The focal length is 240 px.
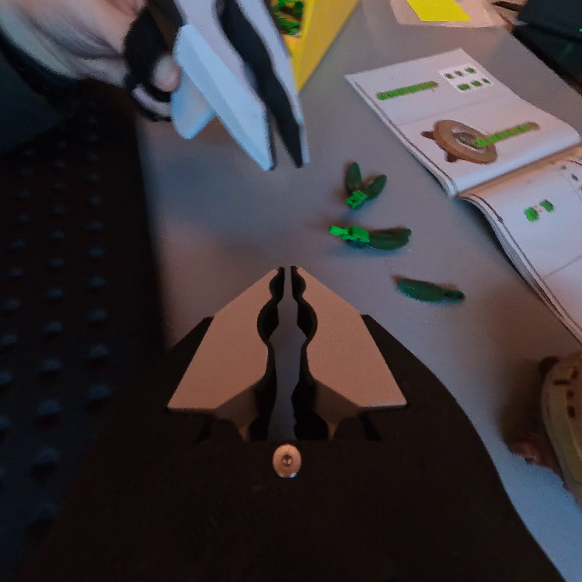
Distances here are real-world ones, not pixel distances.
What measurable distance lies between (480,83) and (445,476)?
421mm

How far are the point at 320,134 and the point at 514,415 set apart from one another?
0.905 ft

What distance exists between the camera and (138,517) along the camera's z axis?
0.043 meters

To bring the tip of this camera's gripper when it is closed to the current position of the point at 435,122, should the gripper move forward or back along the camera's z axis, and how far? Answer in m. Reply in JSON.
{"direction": "forward", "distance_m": 0.106}

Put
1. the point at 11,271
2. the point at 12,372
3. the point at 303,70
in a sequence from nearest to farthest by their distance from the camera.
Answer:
the point at 12,372
the point at 11,271
the point at 303,70

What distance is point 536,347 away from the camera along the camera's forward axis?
17.1 cm

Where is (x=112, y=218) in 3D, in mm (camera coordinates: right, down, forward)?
(-122, -50, 168)

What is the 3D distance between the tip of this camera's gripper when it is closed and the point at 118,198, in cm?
13.5

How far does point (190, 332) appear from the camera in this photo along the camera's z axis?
88 millimetres

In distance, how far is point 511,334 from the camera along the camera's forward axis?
17.4 cm

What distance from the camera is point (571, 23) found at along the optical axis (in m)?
0.337

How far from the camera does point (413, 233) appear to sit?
20.4 cm

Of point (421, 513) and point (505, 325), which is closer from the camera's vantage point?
point (421, 513)

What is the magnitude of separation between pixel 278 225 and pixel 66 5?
0.533 ft

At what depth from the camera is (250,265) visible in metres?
0.185

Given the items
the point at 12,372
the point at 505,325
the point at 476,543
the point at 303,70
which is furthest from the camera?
the point at 303,70

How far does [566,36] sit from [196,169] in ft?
1.817

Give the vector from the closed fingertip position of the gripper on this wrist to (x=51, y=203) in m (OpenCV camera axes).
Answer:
(-0.165, -0.048, 0.017)

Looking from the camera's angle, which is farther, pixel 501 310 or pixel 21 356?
pixel 501 310

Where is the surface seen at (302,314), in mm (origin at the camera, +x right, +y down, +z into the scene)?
(5, 10, 104)

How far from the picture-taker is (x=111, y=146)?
19.3 centimetres

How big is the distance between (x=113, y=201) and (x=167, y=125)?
0.383 feet

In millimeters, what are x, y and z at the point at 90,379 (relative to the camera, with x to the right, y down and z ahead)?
(-106, 47, 129)

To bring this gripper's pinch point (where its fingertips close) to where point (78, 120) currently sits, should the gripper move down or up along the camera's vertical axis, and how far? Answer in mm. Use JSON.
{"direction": "up", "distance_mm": 127}

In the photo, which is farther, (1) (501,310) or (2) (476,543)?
(1) (501,310)

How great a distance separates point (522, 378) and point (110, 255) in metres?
0.282

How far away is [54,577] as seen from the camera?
0.123 ft
